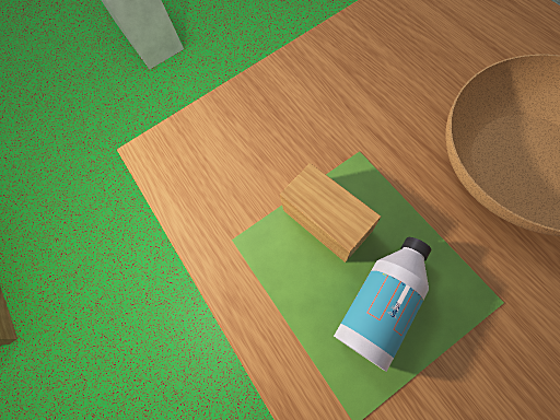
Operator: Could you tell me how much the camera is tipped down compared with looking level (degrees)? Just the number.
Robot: 69
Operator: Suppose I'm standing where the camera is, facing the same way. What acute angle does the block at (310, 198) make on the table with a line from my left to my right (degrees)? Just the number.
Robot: 43
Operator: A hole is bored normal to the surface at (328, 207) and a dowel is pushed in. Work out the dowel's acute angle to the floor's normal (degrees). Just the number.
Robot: 0
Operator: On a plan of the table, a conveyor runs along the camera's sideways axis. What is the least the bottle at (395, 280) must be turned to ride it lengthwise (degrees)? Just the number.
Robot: 56
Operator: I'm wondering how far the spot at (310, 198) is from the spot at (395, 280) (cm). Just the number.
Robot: 13
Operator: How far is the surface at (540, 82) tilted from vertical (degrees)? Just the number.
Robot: 41
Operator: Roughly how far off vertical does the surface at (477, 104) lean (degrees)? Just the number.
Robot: 52
